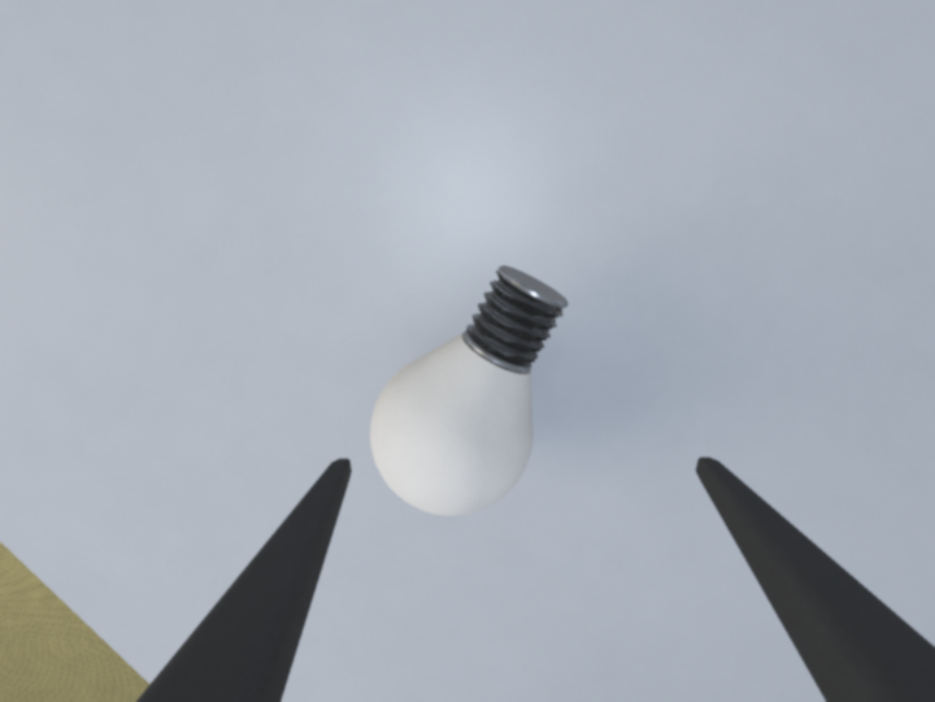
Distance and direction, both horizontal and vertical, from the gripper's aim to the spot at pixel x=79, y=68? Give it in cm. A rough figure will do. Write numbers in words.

fourteen centimetres to the left; eight centimetres up

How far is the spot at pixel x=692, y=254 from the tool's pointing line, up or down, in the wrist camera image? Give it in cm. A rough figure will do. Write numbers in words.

two centimetres up

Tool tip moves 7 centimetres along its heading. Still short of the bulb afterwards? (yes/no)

no

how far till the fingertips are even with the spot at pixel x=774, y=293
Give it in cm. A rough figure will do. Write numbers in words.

ten centimetres

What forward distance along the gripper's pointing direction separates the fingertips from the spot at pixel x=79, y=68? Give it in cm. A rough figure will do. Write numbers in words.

ten centimetres

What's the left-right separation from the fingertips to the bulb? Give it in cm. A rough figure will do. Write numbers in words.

one centimetre to the left

